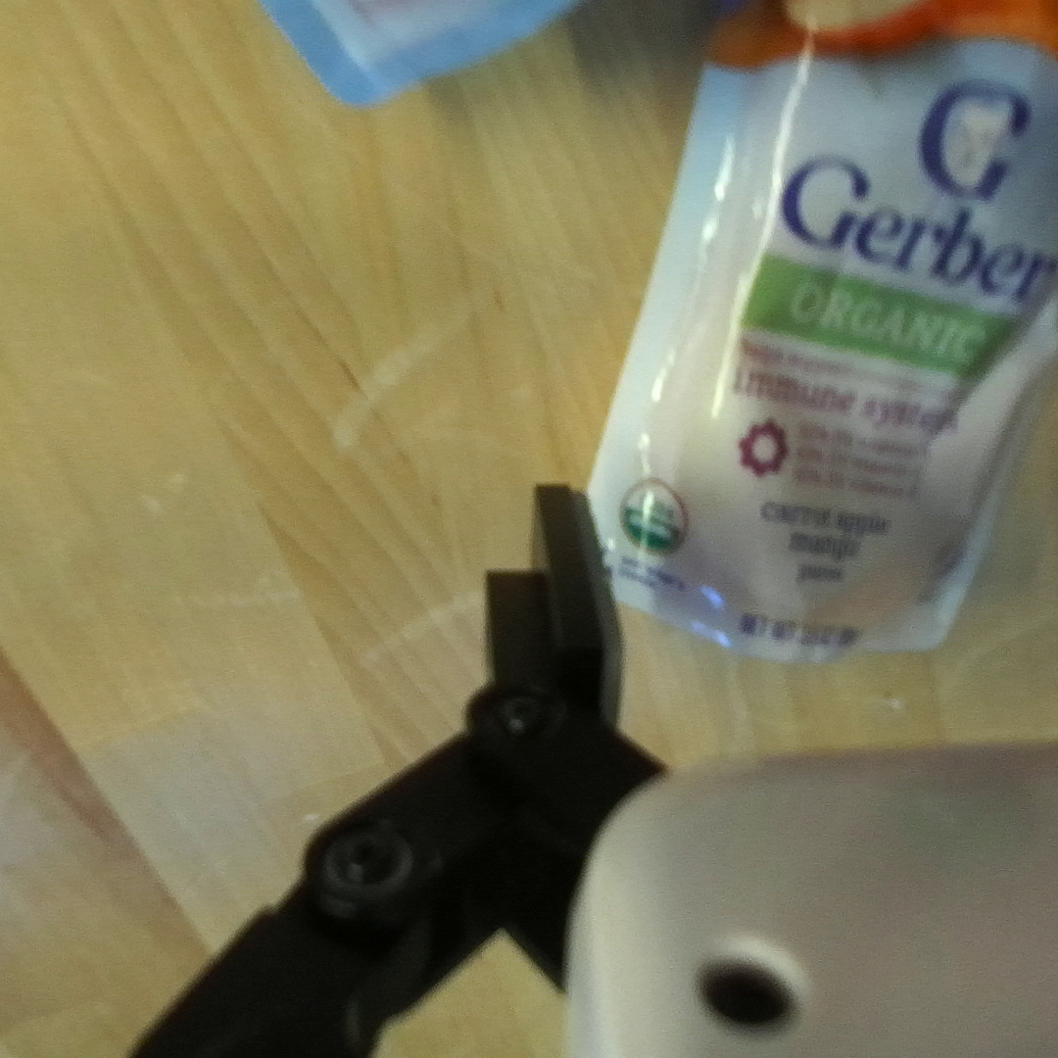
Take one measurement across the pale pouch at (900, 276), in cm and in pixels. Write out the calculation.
Real size ≈ 6.8 cm
Edges: (683, 164), (1057, 358)
Size in the image = √((1057 − 683)² + (358 − 164)²) = 421 px
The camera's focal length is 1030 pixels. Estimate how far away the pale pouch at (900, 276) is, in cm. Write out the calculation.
Depth = focal length × real size / size in the image = 1030 × 6.8 / 421 = 16.6 cm
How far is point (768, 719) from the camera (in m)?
0.216
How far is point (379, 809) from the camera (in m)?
0.109
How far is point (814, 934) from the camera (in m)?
0.075
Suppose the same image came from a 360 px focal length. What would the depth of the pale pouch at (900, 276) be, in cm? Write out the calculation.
Depth = focal length × real size / size in the image = 360 × 6.8 / 421 = 5.8 cm
